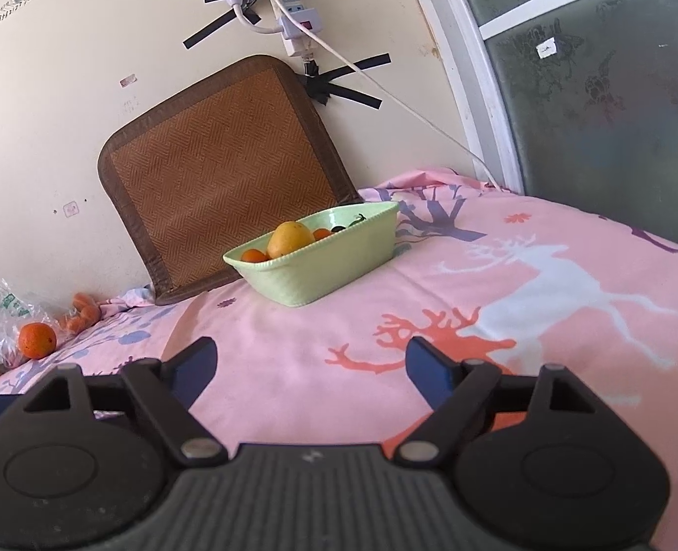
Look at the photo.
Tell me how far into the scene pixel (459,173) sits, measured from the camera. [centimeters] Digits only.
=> 66.4
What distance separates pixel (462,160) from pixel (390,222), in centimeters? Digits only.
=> 37.9
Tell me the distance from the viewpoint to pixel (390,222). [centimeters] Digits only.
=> 37.1
